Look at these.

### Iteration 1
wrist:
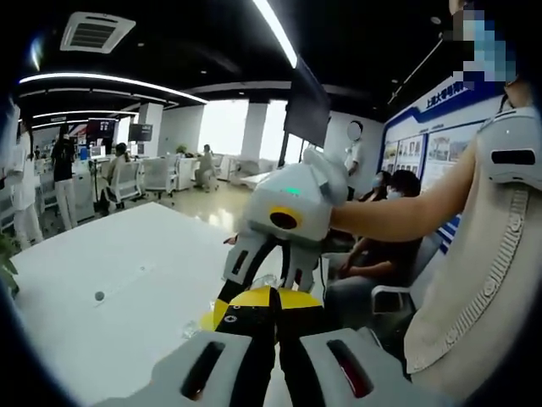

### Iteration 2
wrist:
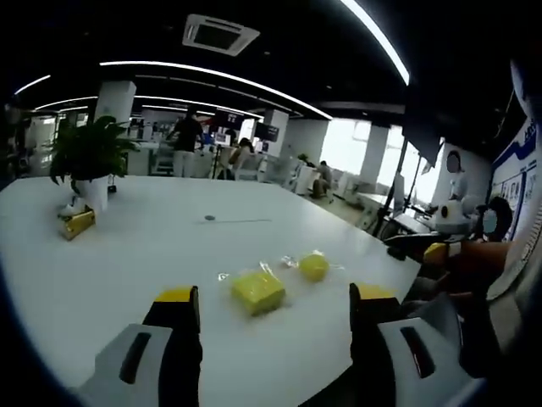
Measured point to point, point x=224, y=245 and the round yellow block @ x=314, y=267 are 252mm apart.
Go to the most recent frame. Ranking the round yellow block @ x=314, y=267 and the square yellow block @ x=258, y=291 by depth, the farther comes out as the round yellow block.
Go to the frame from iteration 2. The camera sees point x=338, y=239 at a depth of 688mm.
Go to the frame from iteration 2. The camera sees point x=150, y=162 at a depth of 2551mm.
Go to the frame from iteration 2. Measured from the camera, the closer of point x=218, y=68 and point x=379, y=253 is point x=379, y=253.
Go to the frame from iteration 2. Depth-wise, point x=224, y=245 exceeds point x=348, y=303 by 137mm.
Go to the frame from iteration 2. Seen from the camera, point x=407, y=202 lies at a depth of 1551mm.
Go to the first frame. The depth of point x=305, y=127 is 817mm.
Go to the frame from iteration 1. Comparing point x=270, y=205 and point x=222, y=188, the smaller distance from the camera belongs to point x=270, y=205.
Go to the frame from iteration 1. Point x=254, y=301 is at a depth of 90mm.
